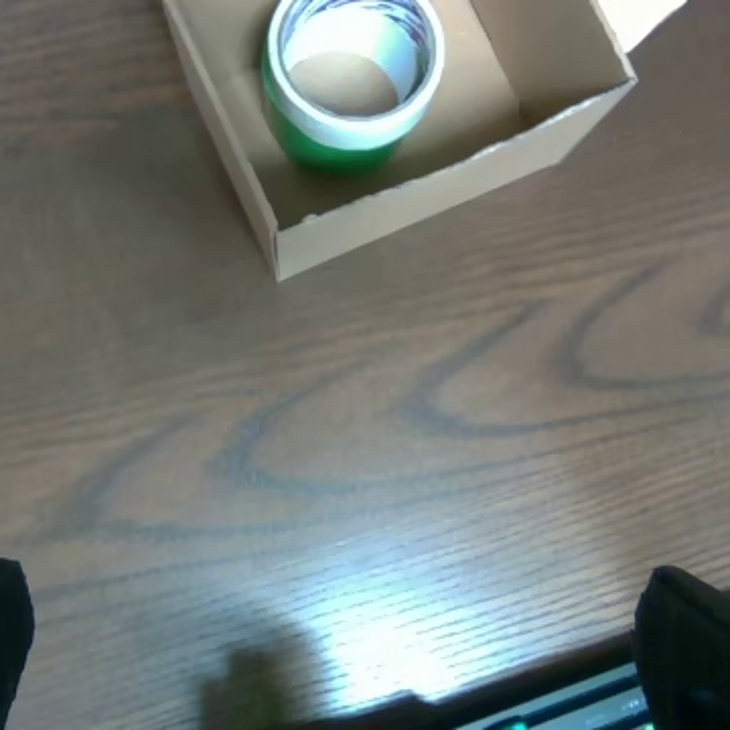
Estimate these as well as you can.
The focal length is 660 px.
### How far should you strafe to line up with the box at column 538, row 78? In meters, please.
0.123 m to the right

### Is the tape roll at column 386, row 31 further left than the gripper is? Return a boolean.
false

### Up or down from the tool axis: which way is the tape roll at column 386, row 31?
up

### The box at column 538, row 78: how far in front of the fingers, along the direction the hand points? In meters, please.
0.350 m

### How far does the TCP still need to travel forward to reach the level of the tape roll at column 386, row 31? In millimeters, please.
338 mm

